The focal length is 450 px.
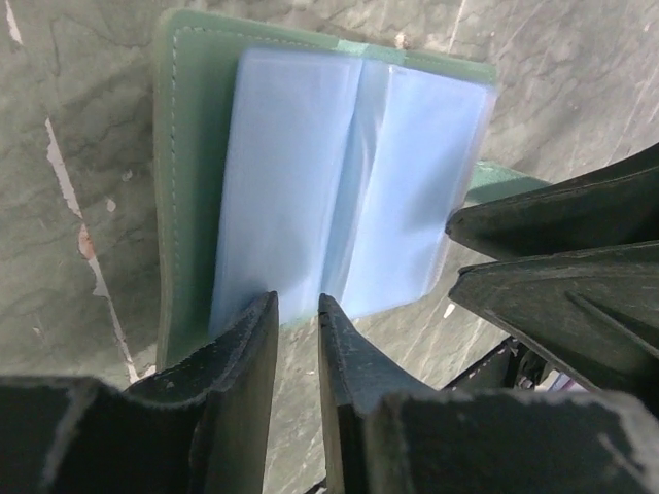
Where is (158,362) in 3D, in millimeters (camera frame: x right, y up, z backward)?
(-57, -39, -146)

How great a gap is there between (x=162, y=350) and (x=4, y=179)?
7.0cm

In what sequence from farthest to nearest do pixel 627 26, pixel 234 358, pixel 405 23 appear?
pixel 627 26 > pixel 405 23 > pixel 234 358

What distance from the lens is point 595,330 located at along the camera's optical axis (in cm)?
14.9

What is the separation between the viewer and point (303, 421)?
215mm

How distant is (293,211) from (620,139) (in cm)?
30.2

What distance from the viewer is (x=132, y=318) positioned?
0.134m

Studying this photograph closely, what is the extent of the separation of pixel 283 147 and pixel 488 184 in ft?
0.432

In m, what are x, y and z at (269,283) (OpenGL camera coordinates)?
(-0.020, -0.012, -0.148)

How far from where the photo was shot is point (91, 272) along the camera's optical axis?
0.394 ft

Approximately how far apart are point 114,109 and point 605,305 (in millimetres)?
155

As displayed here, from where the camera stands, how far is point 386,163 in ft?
0.516

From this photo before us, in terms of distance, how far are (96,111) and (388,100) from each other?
0.285ft

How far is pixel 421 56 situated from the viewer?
0.167 m

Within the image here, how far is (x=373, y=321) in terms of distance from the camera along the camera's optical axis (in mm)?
220

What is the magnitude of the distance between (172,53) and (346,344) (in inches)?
3.26

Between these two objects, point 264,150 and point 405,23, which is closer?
point 264,150

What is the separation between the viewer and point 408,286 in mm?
198

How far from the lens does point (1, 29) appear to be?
0.289 feet

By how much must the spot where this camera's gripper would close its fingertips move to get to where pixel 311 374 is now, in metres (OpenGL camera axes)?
(0.002, -0.040, -0.055)

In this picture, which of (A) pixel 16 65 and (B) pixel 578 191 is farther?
(B) pixel 578 191

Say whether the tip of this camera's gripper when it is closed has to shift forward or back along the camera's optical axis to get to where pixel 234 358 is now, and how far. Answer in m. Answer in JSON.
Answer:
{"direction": "back", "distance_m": 0.060}

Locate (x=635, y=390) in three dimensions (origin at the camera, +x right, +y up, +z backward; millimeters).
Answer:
(104, -49, -152)

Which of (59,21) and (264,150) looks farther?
(264,150)

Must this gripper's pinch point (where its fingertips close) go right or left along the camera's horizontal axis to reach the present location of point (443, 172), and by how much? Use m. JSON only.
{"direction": "right", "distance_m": 0.056}

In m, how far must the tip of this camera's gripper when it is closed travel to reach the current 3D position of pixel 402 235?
0.056

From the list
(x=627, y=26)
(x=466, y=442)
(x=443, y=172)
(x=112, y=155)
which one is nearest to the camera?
(x=466, y=442)
